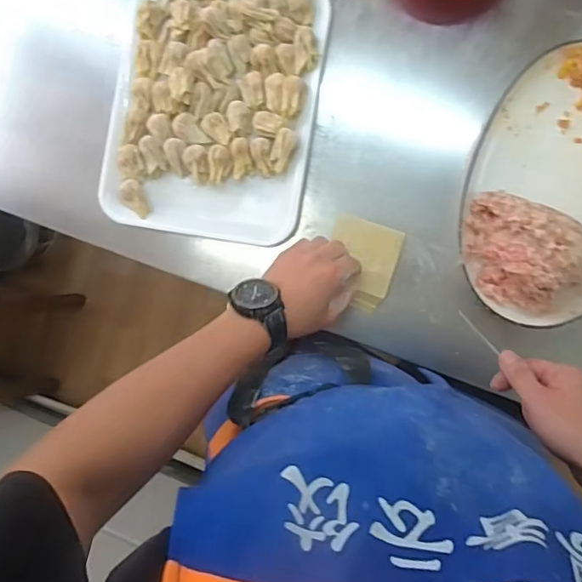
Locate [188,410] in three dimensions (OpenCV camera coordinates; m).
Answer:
(-0.085, 0.097, 0.432)

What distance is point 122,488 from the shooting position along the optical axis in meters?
0.38

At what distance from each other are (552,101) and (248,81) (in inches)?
13.83

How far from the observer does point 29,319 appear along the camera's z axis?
150.5cm

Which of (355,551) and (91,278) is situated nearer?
(355,551)

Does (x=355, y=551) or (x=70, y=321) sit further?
(x=70, y=321)

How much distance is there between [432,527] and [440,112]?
0.48 m

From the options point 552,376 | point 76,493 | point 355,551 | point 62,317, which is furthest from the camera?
point 62,317

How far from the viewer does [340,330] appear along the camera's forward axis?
63.5 cm

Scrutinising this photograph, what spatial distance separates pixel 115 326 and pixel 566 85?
1.36 meters

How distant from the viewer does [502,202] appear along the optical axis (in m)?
0.56

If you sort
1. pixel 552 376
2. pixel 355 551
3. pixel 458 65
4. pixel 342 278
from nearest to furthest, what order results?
pixel 355 551, pixel 552 376, pixel 342 278, pixel 458 65

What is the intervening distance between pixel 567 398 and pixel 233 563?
0.32 metres

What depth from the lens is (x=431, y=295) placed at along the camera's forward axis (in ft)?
2.07

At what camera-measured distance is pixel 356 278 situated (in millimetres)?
591

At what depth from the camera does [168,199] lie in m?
0.64

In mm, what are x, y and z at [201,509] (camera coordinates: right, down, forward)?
(-49, 117, 287)

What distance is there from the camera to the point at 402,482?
0.31 metres

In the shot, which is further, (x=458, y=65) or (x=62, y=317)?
(x=62, y=317)

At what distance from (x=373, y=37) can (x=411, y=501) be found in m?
0.53

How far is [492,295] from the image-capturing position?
1.907 ft

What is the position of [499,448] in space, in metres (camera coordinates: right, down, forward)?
(0.140, 0.105, 0.359)

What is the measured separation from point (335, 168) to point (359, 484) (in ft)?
1.37
